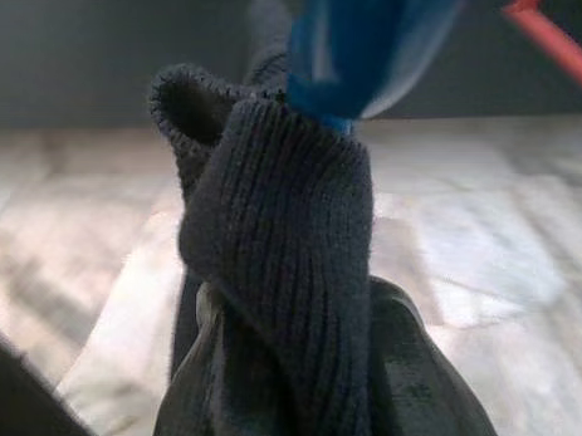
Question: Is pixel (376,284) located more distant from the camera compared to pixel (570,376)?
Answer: Nope.

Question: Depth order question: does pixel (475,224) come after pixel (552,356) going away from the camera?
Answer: Yep.

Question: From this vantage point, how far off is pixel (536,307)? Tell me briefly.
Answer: Depth: 39 inches.

